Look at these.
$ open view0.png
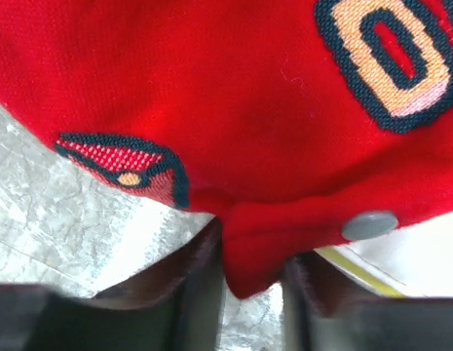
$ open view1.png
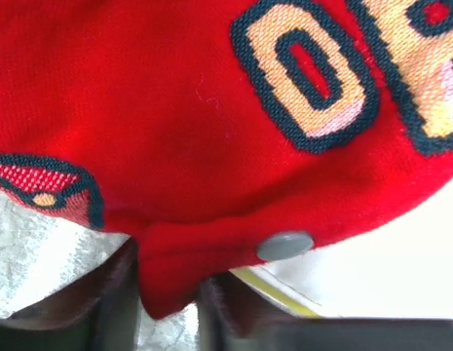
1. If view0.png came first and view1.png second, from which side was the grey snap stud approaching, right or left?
Right
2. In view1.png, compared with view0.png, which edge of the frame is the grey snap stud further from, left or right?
Right
